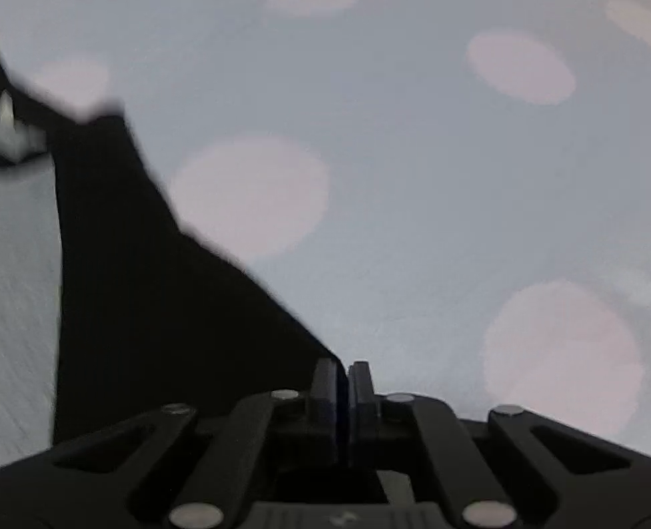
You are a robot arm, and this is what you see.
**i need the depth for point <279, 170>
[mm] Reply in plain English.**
In camera coordinates, point <279, 170> has a depth of 226 millimeters.

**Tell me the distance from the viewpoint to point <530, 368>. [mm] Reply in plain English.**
The estimated depth of point <530, 368> from the camera is 178 millimeters.

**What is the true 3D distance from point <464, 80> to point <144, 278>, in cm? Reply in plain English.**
Measured point to point, point <464, 80> and point <144, 278> are 20.1 centimeters apart.

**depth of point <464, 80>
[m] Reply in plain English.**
The z-distance from the camera to point <464, 80> is 0.264 meters.

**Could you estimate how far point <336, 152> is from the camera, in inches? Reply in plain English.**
The camera sees point <336, 152> at a depth of 9.1 inches.

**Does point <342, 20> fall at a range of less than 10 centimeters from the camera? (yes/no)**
No.

